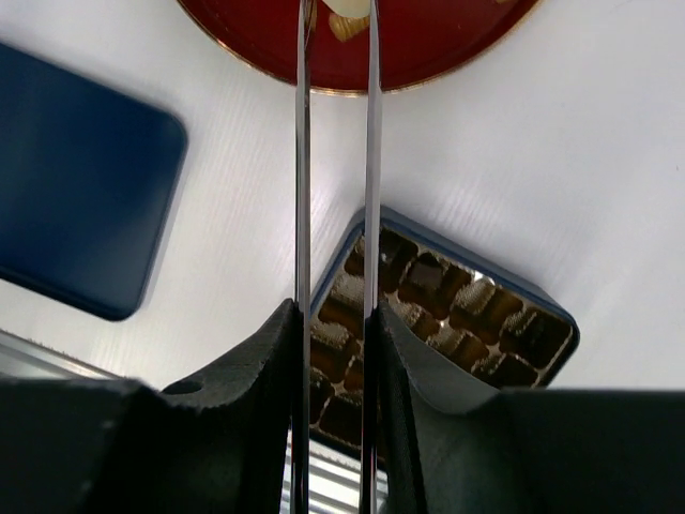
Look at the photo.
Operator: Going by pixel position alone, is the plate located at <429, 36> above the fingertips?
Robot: yes
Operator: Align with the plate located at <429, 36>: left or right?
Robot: right
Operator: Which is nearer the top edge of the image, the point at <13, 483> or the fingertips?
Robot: the fingertips
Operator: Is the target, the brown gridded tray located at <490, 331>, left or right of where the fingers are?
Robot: right
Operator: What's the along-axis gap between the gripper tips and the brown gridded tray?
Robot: 8.1 cm
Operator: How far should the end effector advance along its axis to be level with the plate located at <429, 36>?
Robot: 22.3 cm
